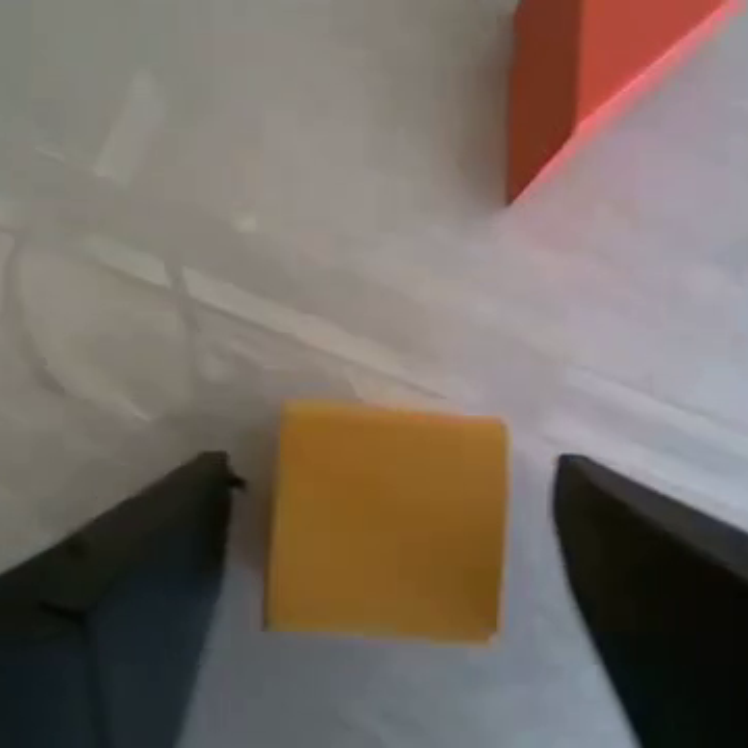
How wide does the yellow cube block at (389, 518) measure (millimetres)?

31mm

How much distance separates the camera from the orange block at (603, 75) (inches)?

3.8in

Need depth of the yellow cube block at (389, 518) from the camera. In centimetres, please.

8.8cm

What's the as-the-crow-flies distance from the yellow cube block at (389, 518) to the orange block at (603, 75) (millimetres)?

70mm

